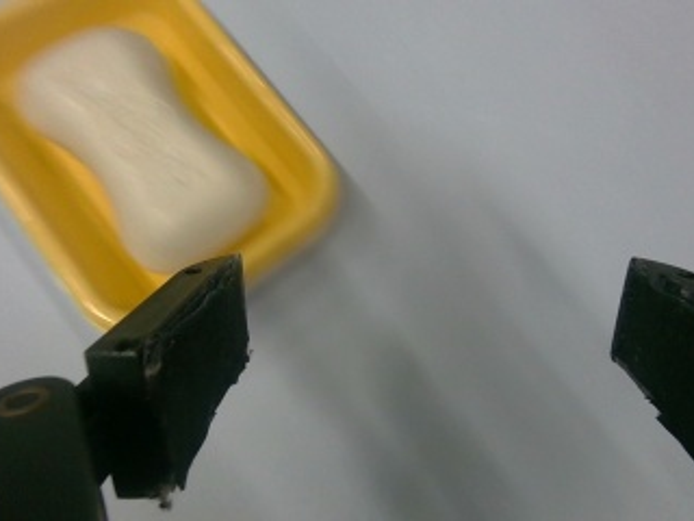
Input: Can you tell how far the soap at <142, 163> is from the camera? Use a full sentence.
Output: Relative to the camera, the soap at <142, 163> sits at a depth of 15.6 cm.
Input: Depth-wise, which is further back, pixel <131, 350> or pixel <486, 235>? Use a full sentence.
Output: In this photo, of pixel <131, 350> and pixel <486, 235>, the more distant one is pixel <486, 235>.
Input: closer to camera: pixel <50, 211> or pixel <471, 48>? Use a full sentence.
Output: Comparing pixel <50, 211> with pixel <471, 48>, the nearer to the camera is pixel <50, 211>.
